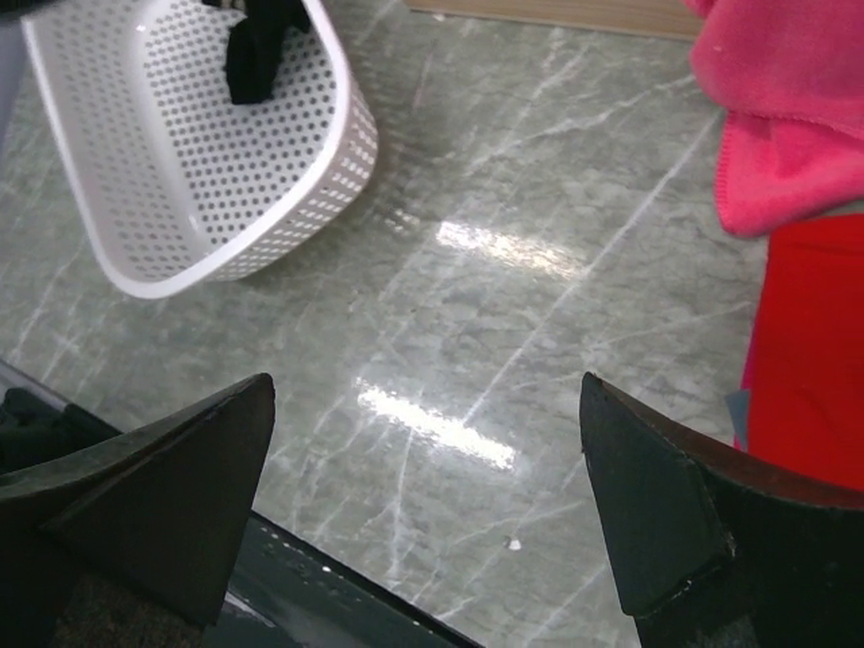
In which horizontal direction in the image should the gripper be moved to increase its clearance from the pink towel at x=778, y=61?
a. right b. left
b
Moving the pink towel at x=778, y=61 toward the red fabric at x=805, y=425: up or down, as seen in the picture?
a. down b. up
a
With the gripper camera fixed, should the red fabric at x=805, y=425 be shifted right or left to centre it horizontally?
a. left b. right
a
